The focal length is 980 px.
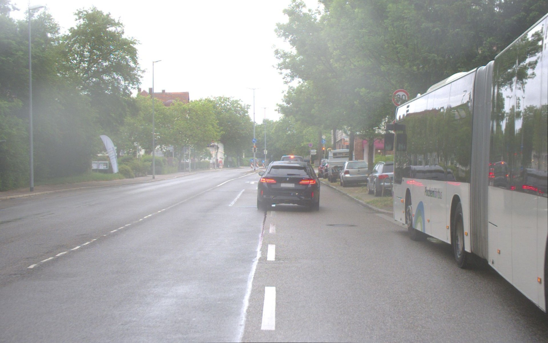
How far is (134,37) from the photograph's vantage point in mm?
73884

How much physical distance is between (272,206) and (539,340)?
2111 centimetres

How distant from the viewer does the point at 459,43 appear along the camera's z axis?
1125 inches

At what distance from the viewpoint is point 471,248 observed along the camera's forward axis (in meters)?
13.3

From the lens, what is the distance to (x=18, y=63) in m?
57.4

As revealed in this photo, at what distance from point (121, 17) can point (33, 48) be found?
14.6 meters

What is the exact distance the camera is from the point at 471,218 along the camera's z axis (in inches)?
522

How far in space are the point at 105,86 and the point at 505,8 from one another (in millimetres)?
43401

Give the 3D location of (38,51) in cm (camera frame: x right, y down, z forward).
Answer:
(-1383, -681, 5780)

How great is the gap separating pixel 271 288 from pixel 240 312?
1.74 metres

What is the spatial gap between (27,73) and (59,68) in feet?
8.70

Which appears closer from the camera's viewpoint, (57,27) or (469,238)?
(469,238)

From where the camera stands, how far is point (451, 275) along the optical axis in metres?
13.0

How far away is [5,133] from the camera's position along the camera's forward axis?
177 feet

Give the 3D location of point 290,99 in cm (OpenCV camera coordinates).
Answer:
(135, -498, 7196)

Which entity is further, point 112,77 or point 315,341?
point 112,77

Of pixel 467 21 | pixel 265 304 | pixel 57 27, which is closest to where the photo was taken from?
pixel 265 304

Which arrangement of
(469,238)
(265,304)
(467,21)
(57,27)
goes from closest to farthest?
(265,304) → (469,238) → (467,21) → (57,27)

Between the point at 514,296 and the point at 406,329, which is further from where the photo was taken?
the point at 514,296

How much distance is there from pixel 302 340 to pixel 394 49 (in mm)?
28307

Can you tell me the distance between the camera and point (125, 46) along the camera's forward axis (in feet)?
238

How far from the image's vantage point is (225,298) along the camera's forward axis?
1022 centimetres

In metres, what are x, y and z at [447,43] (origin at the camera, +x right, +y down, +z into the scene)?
(5.14, -3.63, 28.66)
